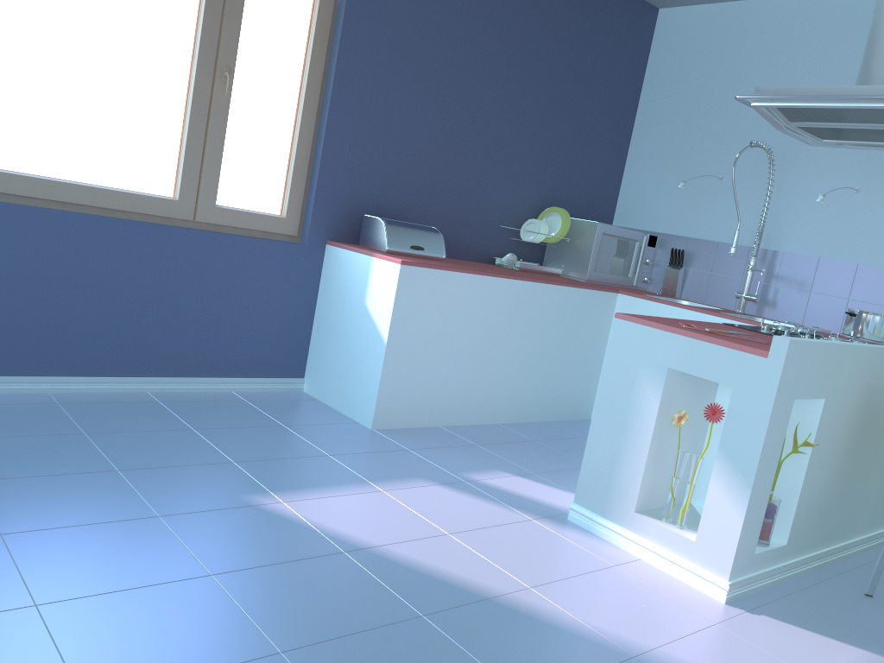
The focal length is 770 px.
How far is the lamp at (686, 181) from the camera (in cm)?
434.4
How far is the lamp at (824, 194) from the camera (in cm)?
377.8
